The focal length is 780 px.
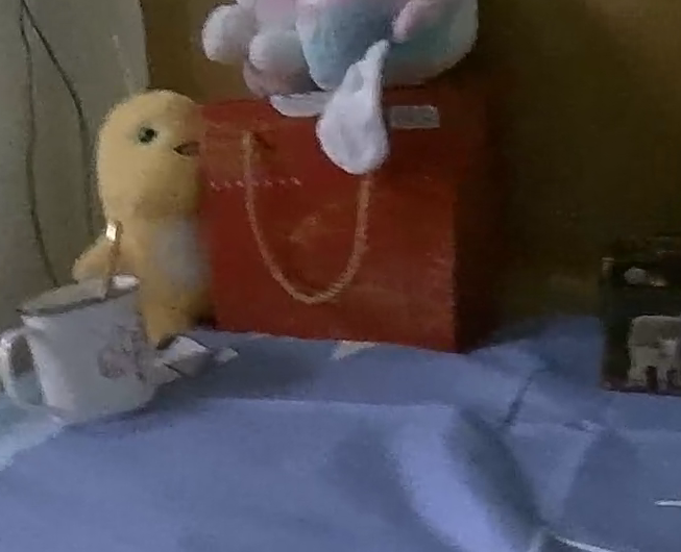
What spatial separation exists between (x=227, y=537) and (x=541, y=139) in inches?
16.52

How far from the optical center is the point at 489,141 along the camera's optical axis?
601mm

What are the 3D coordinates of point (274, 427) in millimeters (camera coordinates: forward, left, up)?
(445, 38, -87)

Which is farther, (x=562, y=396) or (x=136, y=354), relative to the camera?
(x=136, y=354)

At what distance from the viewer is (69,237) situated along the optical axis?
82.4 cm

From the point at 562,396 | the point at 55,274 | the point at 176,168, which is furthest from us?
the point at 55,274

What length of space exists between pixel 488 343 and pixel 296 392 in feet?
0.509

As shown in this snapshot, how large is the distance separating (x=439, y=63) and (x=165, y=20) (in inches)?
12.57

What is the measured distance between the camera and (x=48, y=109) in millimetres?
788

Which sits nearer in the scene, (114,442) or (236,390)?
(114,442)

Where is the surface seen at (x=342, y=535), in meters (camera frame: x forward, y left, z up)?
(0.322, 0.000, -0.111)

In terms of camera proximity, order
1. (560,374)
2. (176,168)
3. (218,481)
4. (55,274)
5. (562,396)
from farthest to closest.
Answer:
(55,274) → (176,168) → (560,374) → (562,396) → (218,481)

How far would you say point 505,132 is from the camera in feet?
2.042

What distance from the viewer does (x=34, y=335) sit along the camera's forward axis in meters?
0.481

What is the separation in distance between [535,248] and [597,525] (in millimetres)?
362

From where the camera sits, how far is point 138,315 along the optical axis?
20.00 inches

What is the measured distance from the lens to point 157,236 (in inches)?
24.61

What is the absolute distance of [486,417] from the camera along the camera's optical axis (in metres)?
0.418

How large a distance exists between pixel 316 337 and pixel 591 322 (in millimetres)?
207

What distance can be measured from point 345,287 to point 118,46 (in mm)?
386

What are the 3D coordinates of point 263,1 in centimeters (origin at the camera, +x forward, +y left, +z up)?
(59.8, 6.4, 22.2)

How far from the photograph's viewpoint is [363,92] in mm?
507
